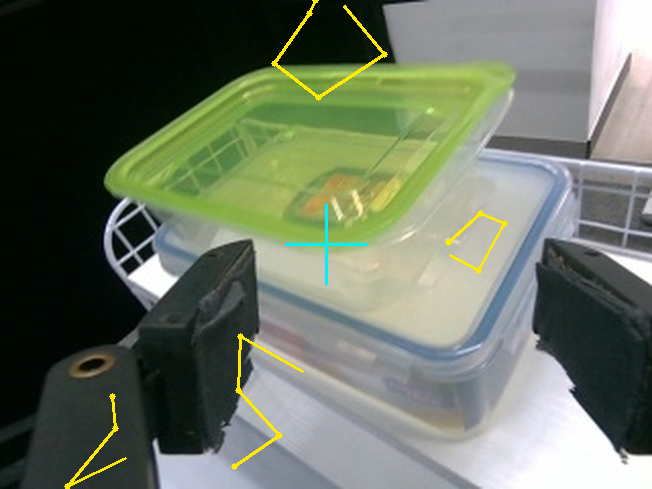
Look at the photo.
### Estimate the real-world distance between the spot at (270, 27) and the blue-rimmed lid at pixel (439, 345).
1.32 meters

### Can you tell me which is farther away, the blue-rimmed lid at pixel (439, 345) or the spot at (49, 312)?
The spot at (49, 312)

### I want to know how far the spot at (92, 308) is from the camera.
1.15 meters

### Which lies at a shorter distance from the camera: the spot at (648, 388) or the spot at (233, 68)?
The spot at (648, 388)

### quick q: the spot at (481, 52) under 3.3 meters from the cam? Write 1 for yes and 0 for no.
1

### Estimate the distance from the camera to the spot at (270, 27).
1.28 meters

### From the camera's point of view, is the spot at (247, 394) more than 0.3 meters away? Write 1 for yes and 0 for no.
1

